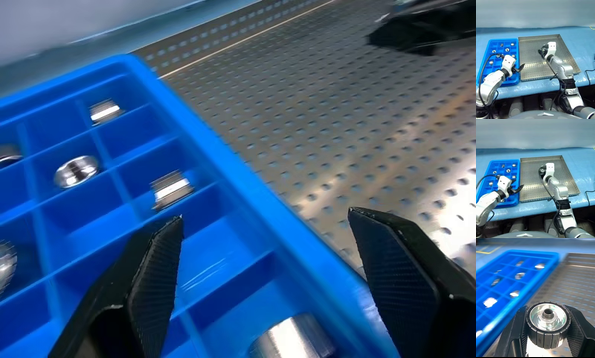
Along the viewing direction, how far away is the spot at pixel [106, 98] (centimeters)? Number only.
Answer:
26.0
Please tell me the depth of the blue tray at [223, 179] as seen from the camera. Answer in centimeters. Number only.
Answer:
15.9
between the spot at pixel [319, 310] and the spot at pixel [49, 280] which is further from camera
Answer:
spot at pixel [49, 280]
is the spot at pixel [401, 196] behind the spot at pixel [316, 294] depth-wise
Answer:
Yep.
